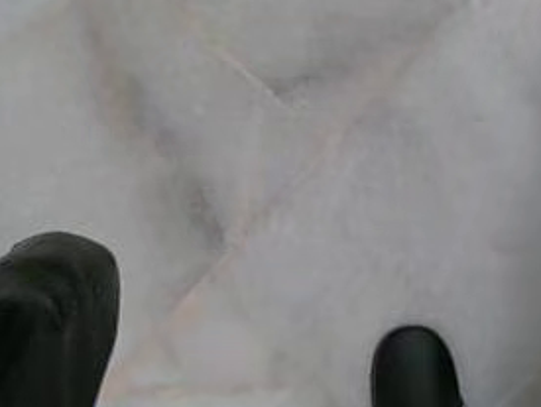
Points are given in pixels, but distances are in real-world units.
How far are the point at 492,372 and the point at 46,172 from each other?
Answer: about 16.0 inches
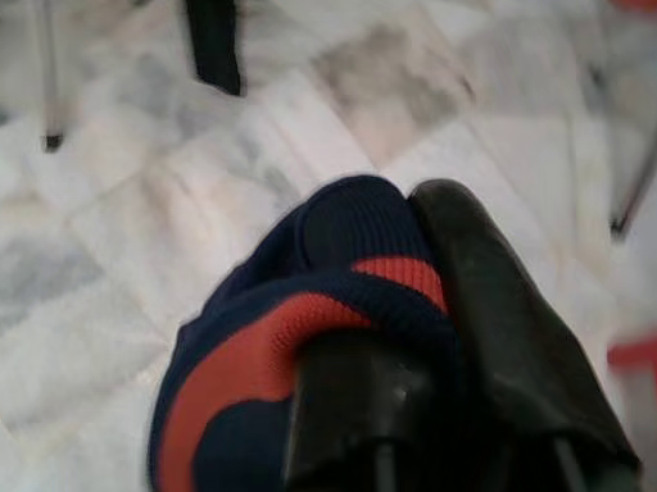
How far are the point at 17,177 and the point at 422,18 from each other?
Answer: about 36.1 inches
